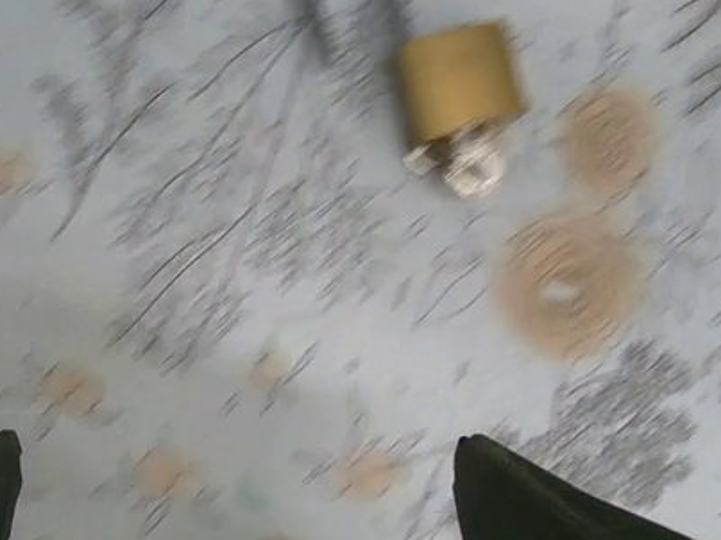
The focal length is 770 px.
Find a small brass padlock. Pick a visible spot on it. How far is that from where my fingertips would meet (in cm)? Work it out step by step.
Where the fingertips would meet: at (237, 446), depth ≈ 14.9 cm
Small brass padlock: at (464, 99), depth ≈ 19.8 cm
Ahead = object depth - fingertip depth = 19.8 - 14.9 = 4.9 cm
Right of the fingertips ≈ 5.8 cm
Down from the fingertips ≈ -8.3 cm
Straight-line distance = sqrt(ahead^2 + right^2 + down^2) = sqrt(4.9^2 + 5.8^2 + (-8.3)^2) = 11.2 cm
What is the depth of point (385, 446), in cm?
21.9
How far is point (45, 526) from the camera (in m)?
0.216
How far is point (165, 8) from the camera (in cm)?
20.7
